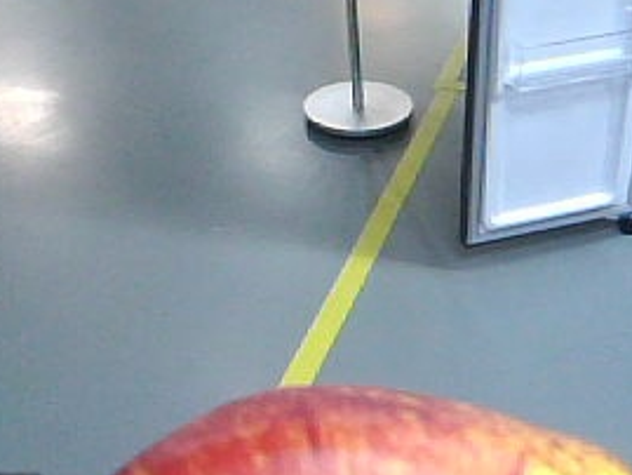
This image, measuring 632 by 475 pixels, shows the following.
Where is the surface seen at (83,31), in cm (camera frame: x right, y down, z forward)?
(-67.2, -59.3, 342.7)

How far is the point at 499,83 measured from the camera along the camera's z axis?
2070 mm

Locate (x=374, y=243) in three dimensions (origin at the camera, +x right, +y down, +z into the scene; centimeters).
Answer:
(11.9, 1.3, 238.3)

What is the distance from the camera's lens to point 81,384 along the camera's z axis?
6.677ft

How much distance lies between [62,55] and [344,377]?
65.71 inches

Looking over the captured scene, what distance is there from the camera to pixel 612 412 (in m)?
1.91

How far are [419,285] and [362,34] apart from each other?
129.5cm

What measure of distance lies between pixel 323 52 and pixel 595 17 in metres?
1.27

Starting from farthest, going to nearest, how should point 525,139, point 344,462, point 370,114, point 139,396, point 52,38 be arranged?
1. point 52,38
2. point 370,114
3. point 525,139
4. point 139,396
5. point 344,462

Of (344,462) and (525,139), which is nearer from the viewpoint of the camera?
(344,462)

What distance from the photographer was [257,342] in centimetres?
211.3

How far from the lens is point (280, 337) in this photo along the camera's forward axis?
2124 millimetres

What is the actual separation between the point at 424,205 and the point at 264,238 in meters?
0.36

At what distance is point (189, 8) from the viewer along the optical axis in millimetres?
3561

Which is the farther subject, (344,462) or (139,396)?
(139,396)

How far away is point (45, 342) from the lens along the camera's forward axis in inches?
84.29

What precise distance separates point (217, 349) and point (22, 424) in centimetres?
36.2

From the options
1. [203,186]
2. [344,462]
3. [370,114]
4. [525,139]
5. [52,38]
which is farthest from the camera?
[52,38]

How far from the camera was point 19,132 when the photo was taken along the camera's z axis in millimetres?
2892

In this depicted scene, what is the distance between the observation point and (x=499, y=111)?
83.14 inches

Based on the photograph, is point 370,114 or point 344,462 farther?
point 370,114

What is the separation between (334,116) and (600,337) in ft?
3.30

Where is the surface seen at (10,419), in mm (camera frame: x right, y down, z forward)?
(-510, 305, 1963)
